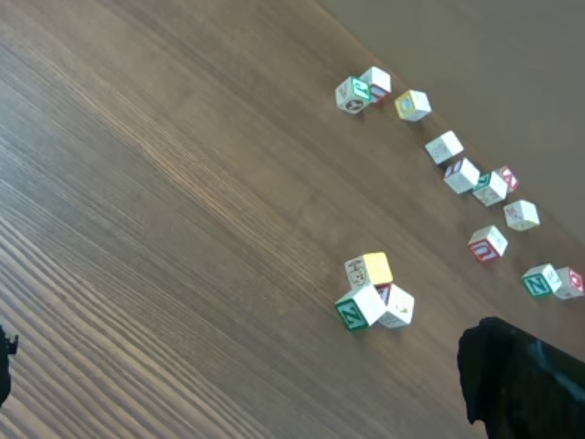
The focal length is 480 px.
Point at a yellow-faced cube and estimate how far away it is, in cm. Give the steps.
Position in the image: (366, 268)
Opposite edges: (347, 272), (389, 266)
Span in pixels = √((389 − 347)² + (272 − 266)²) = 42 px
True span ≈ 4.0 cm
Distance = focal length × true span / span in pixels = 480 × 4.0 / 42 = 45.7 cm
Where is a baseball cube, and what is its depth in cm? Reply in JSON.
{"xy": [488, 243], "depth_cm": 58.1}
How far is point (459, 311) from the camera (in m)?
0.54
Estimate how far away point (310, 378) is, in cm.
41.6
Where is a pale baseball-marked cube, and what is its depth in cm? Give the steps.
Position in the image: (359, 307)
Opposite edges: (343, 319), (380, 295)
Span in pixels = √((380 − 343)² + (319 − 295)²) = 44 px
True span ≈ 4.2 cm
Distance = focal length × true span / span in pixels = 480 × 4.2 / 44 = 45.8 cm
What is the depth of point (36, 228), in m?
0.36
